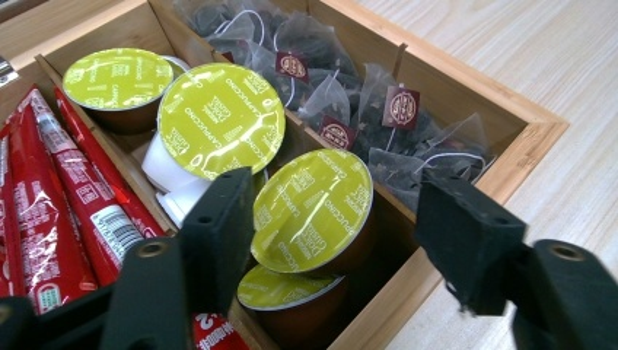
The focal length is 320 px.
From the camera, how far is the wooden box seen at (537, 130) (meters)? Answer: Approximately 0.129 meters.
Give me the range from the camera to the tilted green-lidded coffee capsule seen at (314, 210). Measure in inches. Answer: Estimated at 4.4 inches.
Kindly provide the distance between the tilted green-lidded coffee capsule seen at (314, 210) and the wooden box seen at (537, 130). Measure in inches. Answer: My estimate is 3.9 inches.
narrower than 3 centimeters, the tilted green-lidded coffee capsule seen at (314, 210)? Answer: No.
